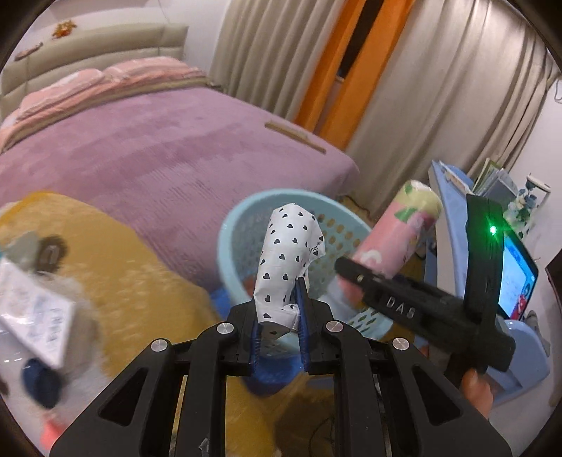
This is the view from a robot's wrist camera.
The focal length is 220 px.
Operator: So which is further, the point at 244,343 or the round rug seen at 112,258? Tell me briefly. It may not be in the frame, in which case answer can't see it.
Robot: can't see it
Operator: What's the distance from my viewpoint to the purple cover seen at 148,151? Use a full sentence. It may not be in the frame, in which case answer can't see it.
Robot: The purple cover seen at 148,151 has a depth from the camera of 584 millimetres.
Operator: Distance from camera: which is greater, the point at 286,195 or the point at 299,69? Use a full sentence.
Robot: Measured from the camera, the farther of the point at 286,195 and the point at 299,69 is the point at 299,69.
